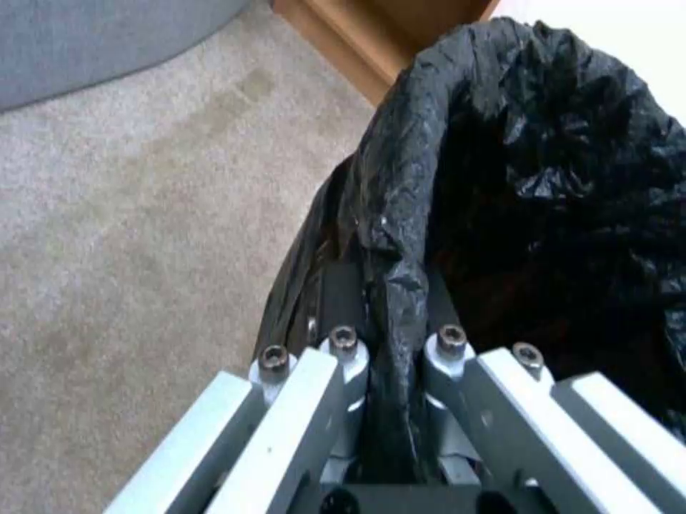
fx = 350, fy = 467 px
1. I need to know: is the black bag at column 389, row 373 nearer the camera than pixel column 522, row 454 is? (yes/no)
no
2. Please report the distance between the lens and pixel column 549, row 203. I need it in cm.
20.9cm
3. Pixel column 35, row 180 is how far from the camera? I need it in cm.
35.0cm
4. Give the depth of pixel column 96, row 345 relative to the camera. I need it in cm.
31.1cm
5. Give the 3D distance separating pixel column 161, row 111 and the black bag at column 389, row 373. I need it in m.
0.501m
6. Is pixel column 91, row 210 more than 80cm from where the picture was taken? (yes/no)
no
